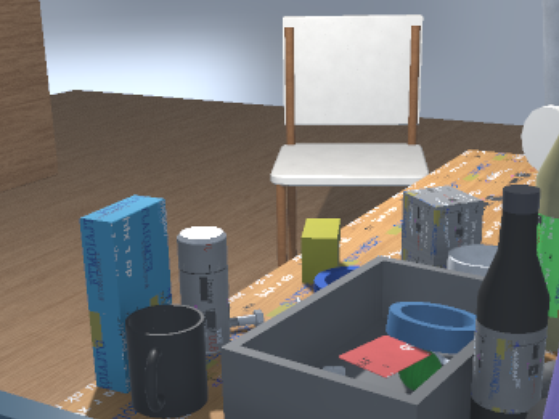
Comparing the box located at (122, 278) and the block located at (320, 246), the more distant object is the block.
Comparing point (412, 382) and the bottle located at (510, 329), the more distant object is point (412, 382).
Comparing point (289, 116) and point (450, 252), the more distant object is point (289, 116).
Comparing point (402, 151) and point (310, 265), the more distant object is point (402, 151).
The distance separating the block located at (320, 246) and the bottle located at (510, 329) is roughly 44.7 cm.
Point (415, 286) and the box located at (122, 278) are 34.5 cm apart.
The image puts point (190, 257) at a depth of 93.6 cm.
